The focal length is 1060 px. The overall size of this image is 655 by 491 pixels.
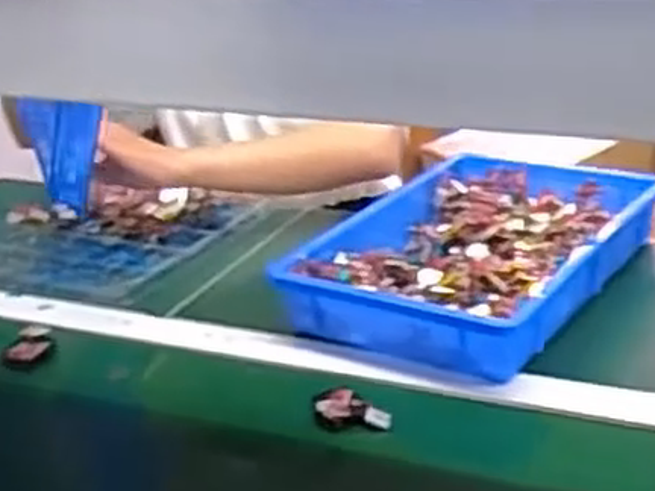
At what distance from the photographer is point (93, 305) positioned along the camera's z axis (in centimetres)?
101.7

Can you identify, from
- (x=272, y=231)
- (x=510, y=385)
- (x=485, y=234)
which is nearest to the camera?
(x=510, y=385)

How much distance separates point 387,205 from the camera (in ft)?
3.458

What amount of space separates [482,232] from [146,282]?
1.082 ft

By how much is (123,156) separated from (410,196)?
28.1 centimetres

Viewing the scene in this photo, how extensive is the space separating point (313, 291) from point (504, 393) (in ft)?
0.619

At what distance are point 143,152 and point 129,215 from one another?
15.3 cm

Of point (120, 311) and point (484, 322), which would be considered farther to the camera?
point (120, 311)

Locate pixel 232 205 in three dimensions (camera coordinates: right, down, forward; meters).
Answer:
(-0.105, -0.043, 1.205)

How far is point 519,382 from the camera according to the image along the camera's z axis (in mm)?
826

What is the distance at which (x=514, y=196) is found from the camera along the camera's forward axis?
1.101 m

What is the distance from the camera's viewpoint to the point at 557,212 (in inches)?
42.54

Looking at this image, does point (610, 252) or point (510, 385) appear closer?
point (510, 385)

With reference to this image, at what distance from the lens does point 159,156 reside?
1063 millimetres

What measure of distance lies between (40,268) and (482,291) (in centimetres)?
46.6

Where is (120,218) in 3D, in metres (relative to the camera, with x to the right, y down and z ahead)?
(-0.223, -0.027, 1.171)

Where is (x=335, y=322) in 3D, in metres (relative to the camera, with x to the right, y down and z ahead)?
(0.008, 0.066, 0.906)

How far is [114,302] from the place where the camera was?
102.3 cm

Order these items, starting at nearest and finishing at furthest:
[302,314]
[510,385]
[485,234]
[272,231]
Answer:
[510,385], [302,314], [485,234], [272,231]

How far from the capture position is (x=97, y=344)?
962mm

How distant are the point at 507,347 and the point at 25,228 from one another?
59.9cm

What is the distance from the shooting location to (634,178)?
3.558ft
